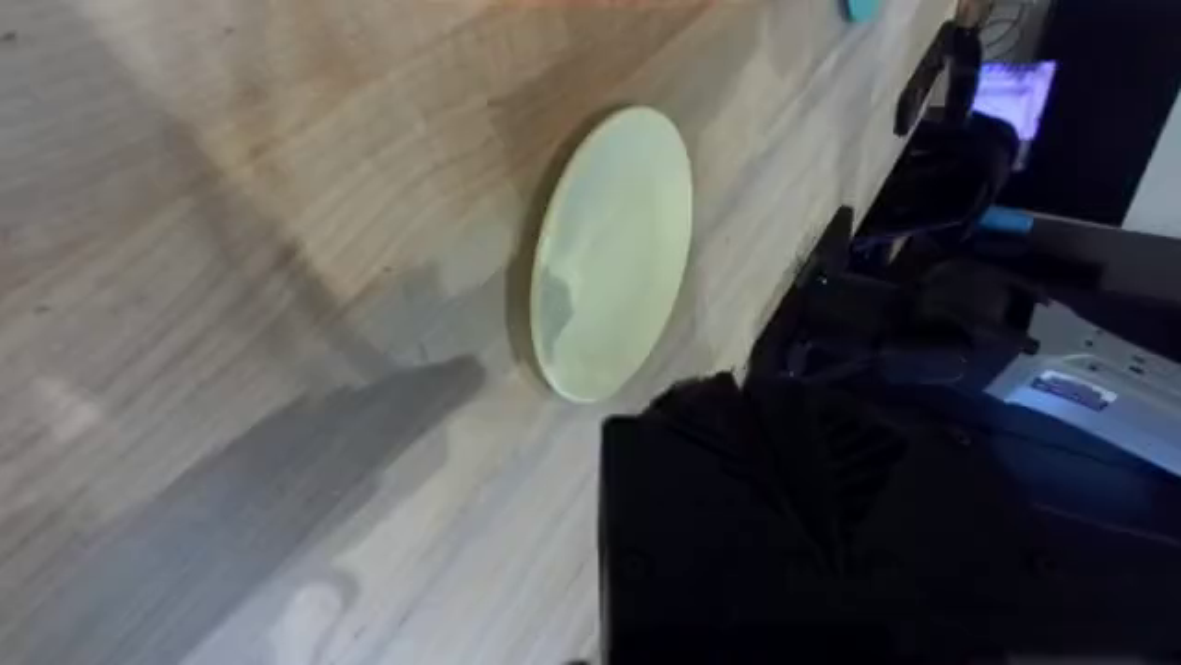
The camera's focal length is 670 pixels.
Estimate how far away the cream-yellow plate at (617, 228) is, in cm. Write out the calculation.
Actual span ~ 11.4 cm
Edge pixels: (581, 402), (643, 107)
Span in pixels = sqrt((643 - 581)**2 + (402 - 107)**2) = 301 px
Depth = focal length * actual span / span in pixels = 670 * 11.4 / 301 = 25.4 cm
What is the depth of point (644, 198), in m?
0.271
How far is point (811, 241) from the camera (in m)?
0.529
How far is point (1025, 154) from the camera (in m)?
2.022
